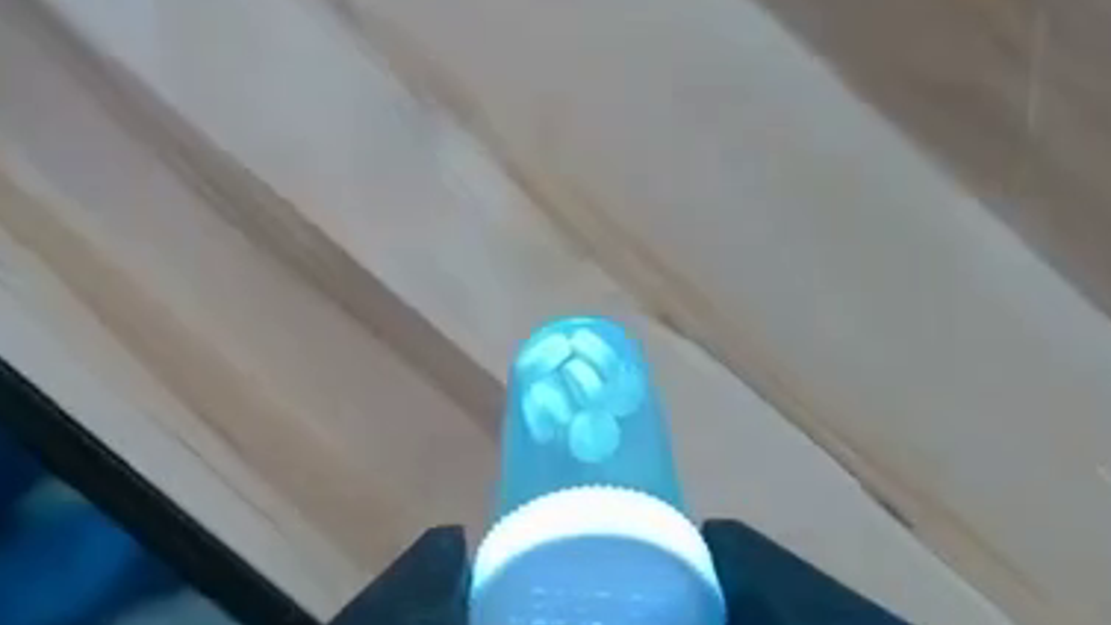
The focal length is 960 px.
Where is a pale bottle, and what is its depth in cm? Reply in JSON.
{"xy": [579, 532], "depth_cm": 9.1}
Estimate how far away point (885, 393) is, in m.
0.177
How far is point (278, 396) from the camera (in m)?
0.226
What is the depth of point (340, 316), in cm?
21.0
